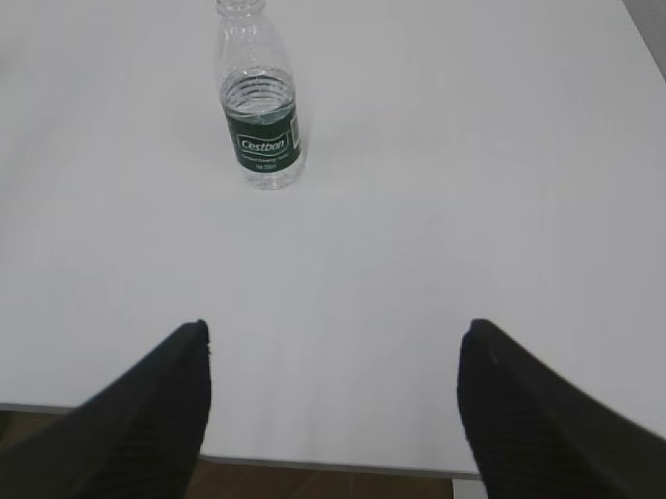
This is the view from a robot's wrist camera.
1. how far away is the spot at pixel (171, 283) from the camera in this shot
Use centimeters. No need to be exact. Just the number.
40
2. So how far away from us is the spot at pixel (253, 341) in this picture? Use centimeters. No need to be exact. Just the number.
36
3. In this picture, how far from the camera is the spot at pixel (602, 135)? Use centimeters. No need to be exact. Just the number.
48
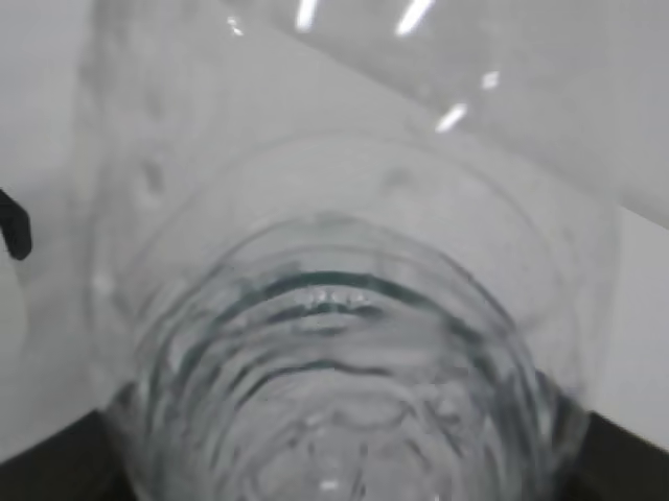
4. how far away is the spot at pixel (43, 172) from the camera in this shot
Use centimeters. No need to be exact. Just the number.
31
5. So how far away from us is the spot at pixel (45, 357) in this picture? Use centimeters. No need to be exact. Just the number.
23
6. In this picture, how far from the camera is the spot at pixel (44, 100)? Use centimeters. No need to be exact. Just the number.
36
